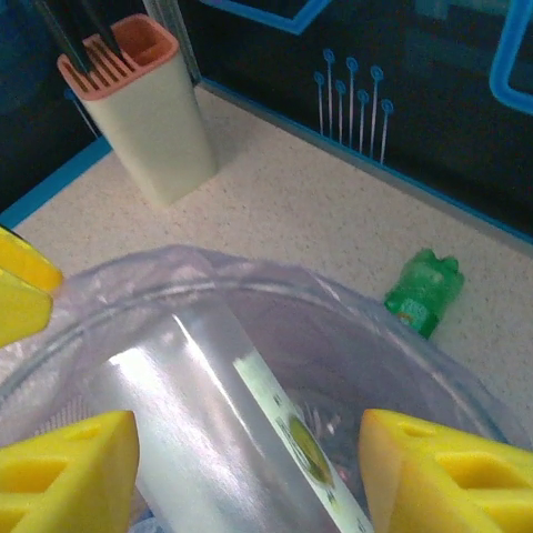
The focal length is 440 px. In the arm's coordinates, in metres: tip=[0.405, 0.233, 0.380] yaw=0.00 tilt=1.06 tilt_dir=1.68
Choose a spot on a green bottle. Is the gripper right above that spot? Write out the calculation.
Green bottle: at (431, 282)
Where the gripper would land: (324, 528)
Offset right in the picture ≈ 0.131 m
Offset up in the picture ≈ 0.208 m
Picture right, in the arm's axes = (cos(yaw), sin(yaw)) = (cos(0.00), sin(0.00)) = (1.000, 0.000)
Picture up, in the arm's axes = (-sin(yaw), cos(yaw)) = (0.000, 1.000)
Move = offset right × picture right + offset up × picture up = 0.131 × (1.000, 0.000) + 0.208 × (0.000, 1.000) = (0.131, 0.208) m
Target = tip + move = (0.405, 0.233) + (0.131, 0.208) = (0.536, 0.441) m
Length of the move = √(0.131² + 0.208²) = 0.246 m
Lined up (within 0.02 m)? 0.246 ≥ 0.02, so no
